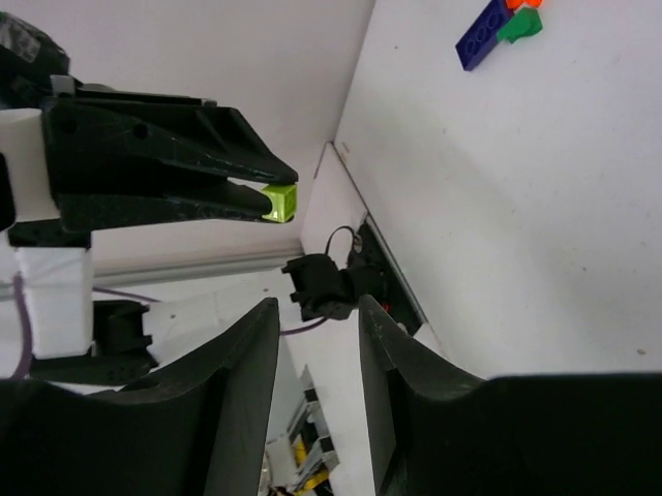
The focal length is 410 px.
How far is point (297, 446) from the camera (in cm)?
108.2
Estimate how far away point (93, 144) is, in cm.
19.9
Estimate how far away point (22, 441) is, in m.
0.031
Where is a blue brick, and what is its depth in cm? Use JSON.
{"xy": [479, 41], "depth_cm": 39.1}
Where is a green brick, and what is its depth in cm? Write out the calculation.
Location: (281, 195)
Endpoints: (279, 186), (279, 221)
Size in pixels = 221 − 186 = 35 px
Real size ≈ 1.8 cm
Distance from the camera = focal length × real size / size in pixels = 410 × 1.8 / 35 = 21.1 cm
